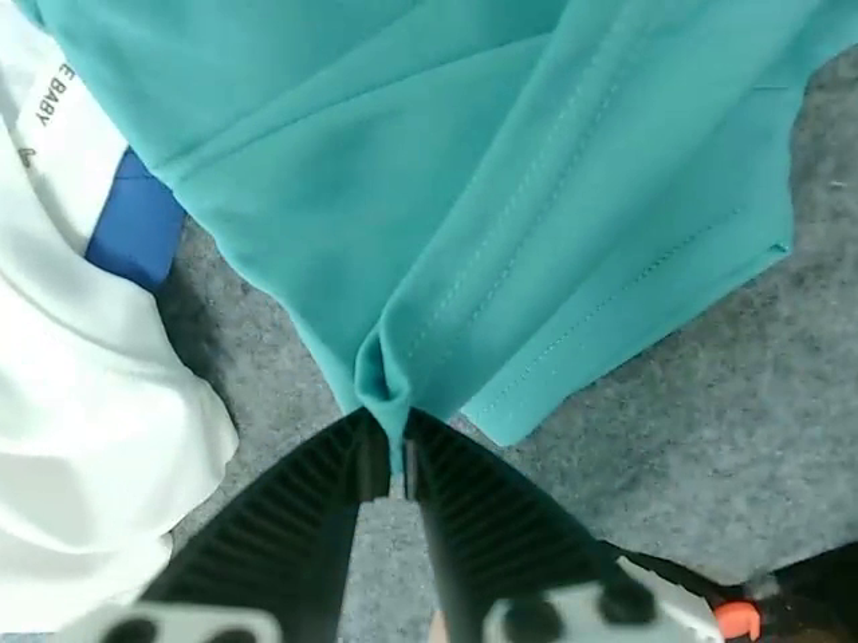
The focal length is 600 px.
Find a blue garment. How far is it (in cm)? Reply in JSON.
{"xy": [138, 228], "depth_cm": 15.9}
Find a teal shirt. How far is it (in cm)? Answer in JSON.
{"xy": [397, 134], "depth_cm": 14.9}
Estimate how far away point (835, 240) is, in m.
0.18
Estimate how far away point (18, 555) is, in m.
0.17
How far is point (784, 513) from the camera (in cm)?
23.4
